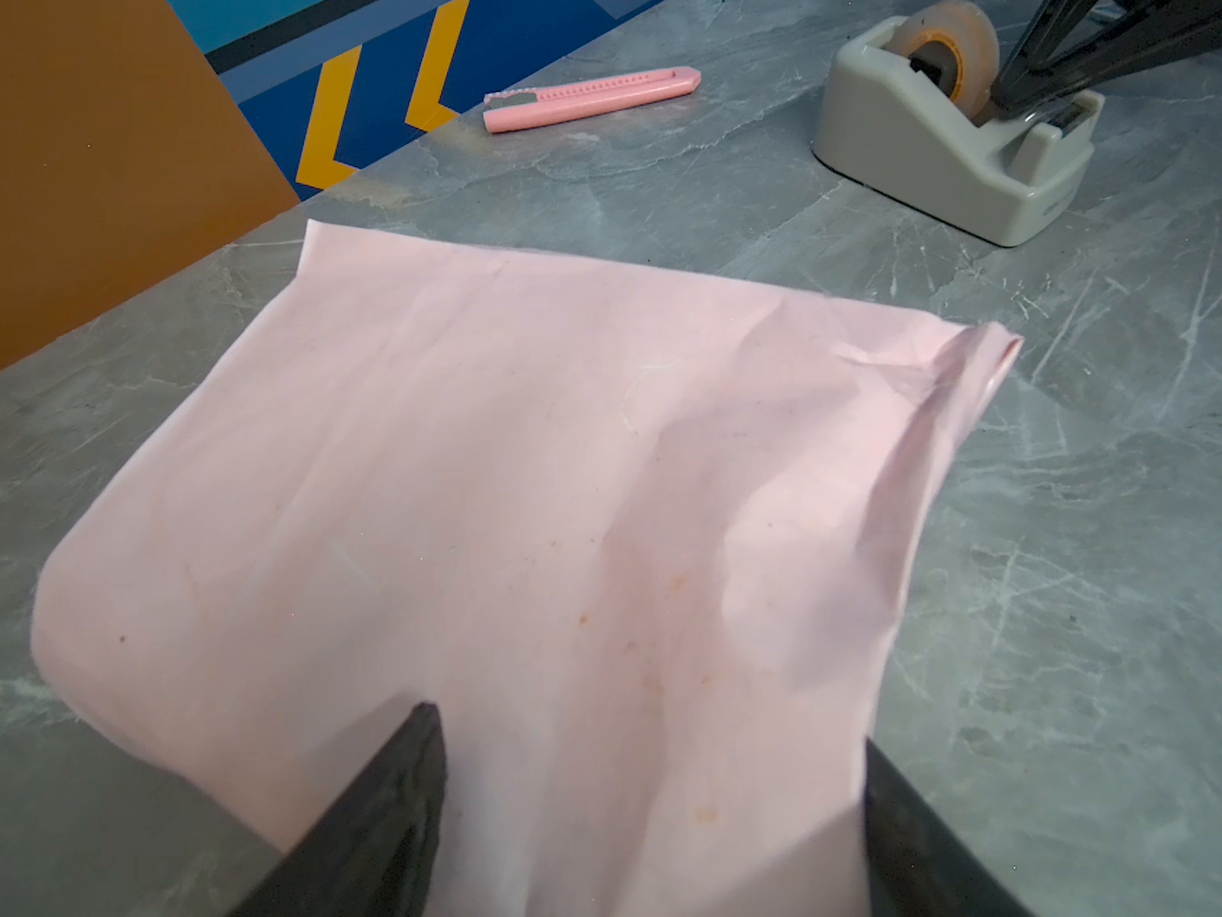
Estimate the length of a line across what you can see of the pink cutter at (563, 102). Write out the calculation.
Physical size ≈ 14.0 cm
Opposite edges: (484, 114), (699, 83)
Apparent size = √((699 - 484)² + (114 - 83)²) = 217 px
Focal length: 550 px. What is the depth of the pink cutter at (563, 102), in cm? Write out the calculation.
Distance = focal length × physical size / apparent size = 550 × 14.0 / 217 = 35.5 cm
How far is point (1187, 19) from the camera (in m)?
0.199
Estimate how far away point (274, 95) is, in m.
0.335
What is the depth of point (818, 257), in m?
0.261
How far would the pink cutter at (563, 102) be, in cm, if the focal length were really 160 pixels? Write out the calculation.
Distance = focal length × physical size / apparent size = 160 × 14.0 / 217 = 10.3 cm
